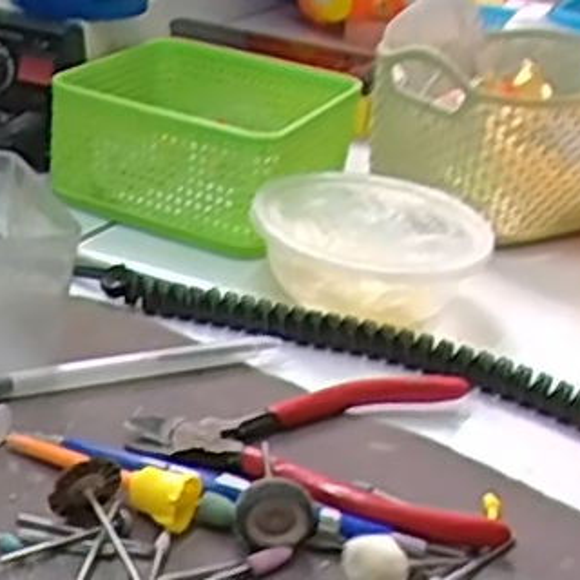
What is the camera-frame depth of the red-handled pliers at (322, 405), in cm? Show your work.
Edges: (125, 425), (511, 537)
Actual size parallel to the image plane ~ 14.1 cm
Size in pixels = sqrt((511 - 125)**2 + (537 - 425)**2) = 402 px
Focal length ~ 1080 px
Distance from the camera = focal length * actual size / size in pixels = 1080 * 14.1 / 402 = 37.9 cm
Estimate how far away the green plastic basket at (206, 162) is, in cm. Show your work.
Edges: (51, 102), (343, 167)
Actual size parallel to the image plane ~ 16.1 cm
Size in pixels = sqrt((343 - 51)**2 + (167 - 102)**2) = 299 px
Distance from the camera = focal length * actual size / size in pixels = 1080 * 16.1 / 299 = 58.2 cm
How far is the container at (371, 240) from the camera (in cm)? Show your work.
Edges: (249, 212), (489, 260)
Actual size parallel to the image plane ~ 11.2 cm
Size in pixels = sqrt((489 - 249)**2 + (260 - 212)**2) = 245 px
Distance from the camera = focal length * actual size / size in pixels = 1080 * 11.2 / 245 = 49.4 cm
